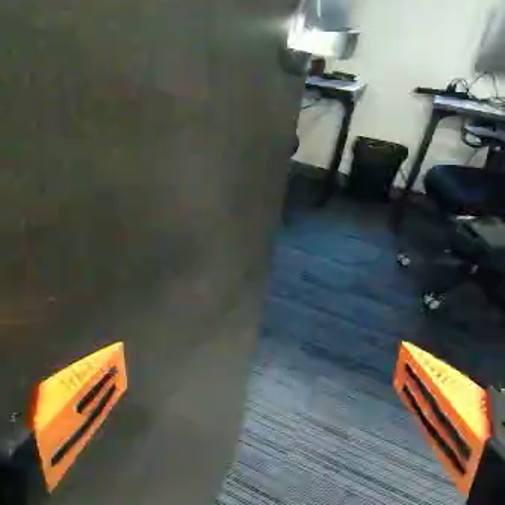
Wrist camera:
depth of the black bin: 2.5 m
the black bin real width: 0.3 m
